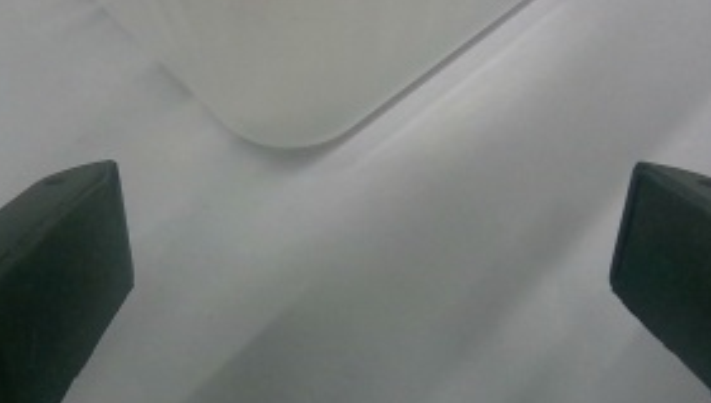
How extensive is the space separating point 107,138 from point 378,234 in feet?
0.272

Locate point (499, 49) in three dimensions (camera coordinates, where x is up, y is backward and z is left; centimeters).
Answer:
(4.7, -17.2, -4.5)

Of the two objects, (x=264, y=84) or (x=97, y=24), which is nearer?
(x=264, y=84)

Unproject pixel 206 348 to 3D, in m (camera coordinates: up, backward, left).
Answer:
(-0.033, -0.120, 0.033)

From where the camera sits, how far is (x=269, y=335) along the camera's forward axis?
0.122m

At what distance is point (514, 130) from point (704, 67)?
65 millimetres

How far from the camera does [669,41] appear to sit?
0.174 meters

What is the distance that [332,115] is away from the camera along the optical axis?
0.140 metres

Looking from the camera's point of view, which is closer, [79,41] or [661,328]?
[661,328]

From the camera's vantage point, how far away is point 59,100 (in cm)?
16.2

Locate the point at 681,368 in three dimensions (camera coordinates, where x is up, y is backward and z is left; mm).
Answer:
(-35, -117, -69)

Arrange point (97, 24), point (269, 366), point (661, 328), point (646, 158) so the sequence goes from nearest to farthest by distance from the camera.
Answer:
point (661, 328), point (269, 366), point (646, 158), point (97, 24)

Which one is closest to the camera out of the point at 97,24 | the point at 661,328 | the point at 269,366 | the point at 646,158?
the point at 661,328

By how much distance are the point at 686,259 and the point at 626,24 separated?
0.406 feet

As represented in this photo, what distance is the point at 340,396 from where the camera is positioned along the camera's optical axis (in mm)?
115

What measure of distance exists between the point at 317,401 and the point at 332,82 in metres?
0.072

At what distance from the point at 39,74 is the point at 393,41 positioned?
0.115 metres

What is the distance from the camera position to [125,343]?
0.121 m

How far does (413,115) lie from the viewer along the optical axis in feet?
0.517

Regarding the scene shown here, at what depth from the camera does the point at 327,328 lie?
4.83 inches

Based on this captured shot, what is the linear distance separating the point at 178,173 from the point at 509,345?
0.094m

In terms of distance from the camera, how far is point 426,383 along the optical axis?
0.380ft
